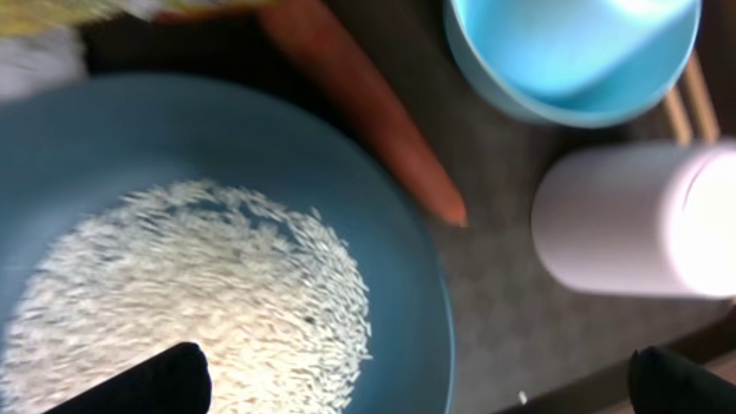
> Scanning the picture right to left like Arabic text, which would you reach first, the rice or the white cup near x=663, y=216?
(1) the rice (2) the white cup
2
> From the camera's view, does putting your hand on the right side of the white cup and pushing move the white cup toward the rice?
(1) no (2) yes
2
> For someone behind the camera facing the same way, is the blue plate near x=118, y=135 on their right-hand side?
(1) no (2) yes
1
